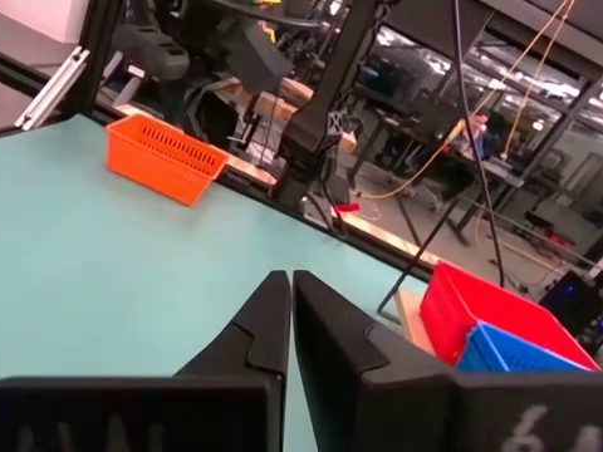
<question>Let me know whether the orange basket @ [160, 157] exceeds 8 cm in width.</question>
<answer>Yes.</answer>
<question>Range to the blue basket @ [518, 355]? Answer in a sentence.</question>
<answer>The range from the camera to the blue basket @ [518, 355] is 35.6 cm.</answer>
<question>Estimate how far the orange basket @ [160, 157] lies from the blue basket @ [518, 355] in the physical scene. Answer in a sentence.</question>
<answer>The segment joining the blue basket @ [518, 355] and the orange basket @ [160, 157] has a length of 42.1 cm.</answer>
